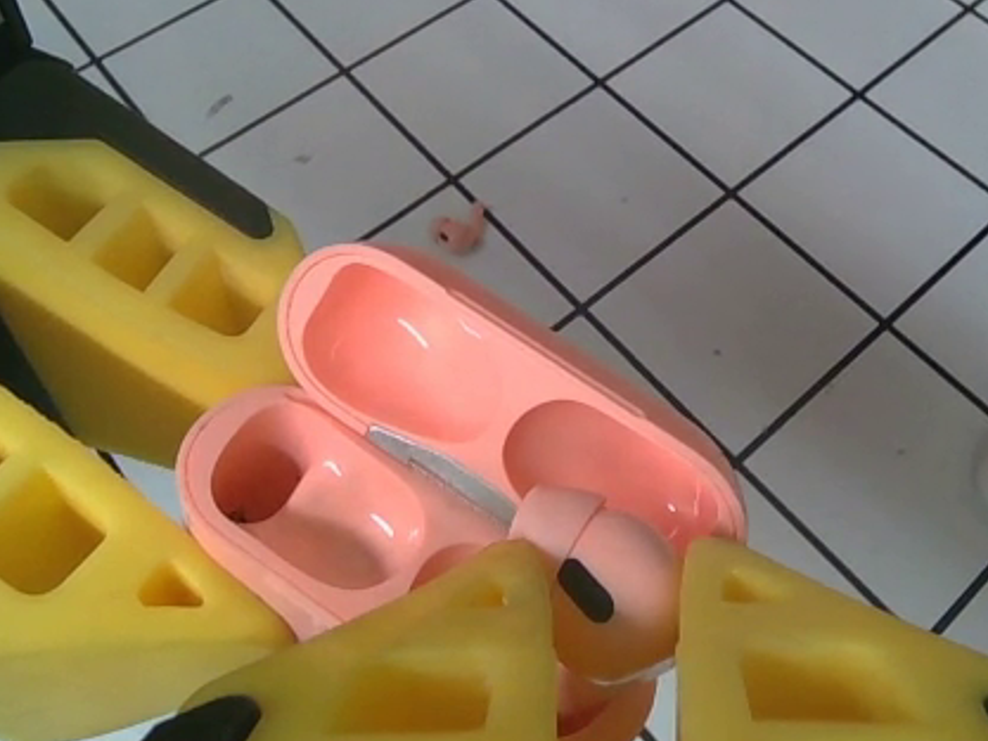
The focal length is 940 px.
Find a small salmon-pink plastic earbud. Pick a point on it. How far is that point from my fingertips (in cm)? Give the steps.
Where the fingertips would meet: at (617, 601), depth ~ 9.3 cm
Small salmon-pink plastic earbud: at (614, 566), depth ~ 8.7 cm
Forward = object depth - fingertip depth = 8.7 - 9.3 = -0.6 cm
Right of the fingertips ~ 0.0 cm
Down from the fingertips ~ -0.5 cm
Distance = sqrt(forward**2 + right**2 + down**2) = sqrt((-0.6)**2 + 0.0**2 + (-0.5)**2) = 0.8 cm
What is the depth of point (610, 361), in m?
0.423
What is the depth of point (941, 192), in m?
0.473
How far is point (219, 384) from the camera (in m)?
0.115
